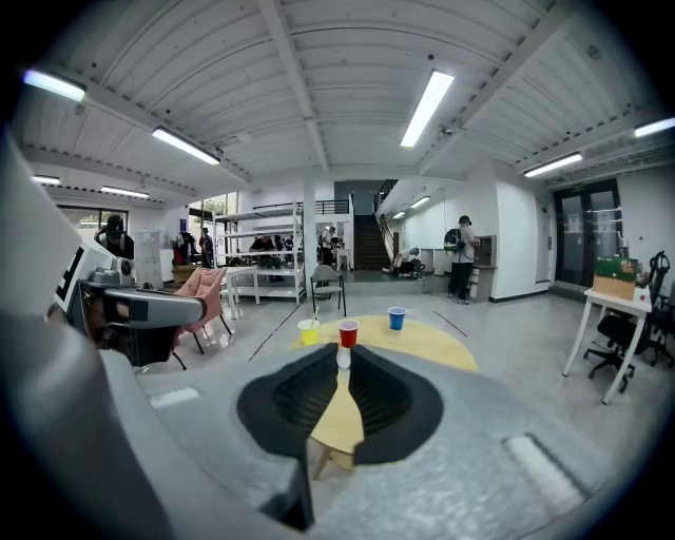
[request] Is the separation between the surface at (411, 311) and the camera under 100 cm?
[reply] no
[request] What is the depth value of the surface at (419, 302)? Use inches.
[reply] 119.5 in
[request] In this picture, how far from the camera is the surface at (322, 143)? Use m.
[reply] 2.385 m
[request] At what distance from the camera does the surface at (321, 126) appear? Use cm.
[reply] 203.4 cm
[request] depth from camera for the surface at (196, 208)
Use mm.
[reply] 5467 mm
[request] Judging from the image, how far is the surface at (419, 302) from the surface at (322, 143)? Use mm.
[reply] 3523 mm
